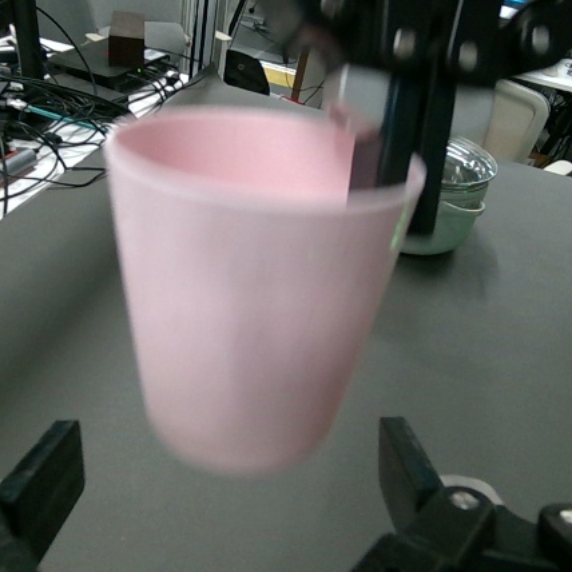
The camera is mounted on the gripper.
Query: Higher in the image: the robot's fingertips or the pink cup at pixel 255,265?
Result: the pink cup at pixel 255,265
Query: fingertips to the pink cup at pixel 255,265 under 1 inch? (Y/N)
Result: N
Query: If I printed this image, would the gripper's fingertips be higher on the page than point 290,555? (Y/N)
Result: Y
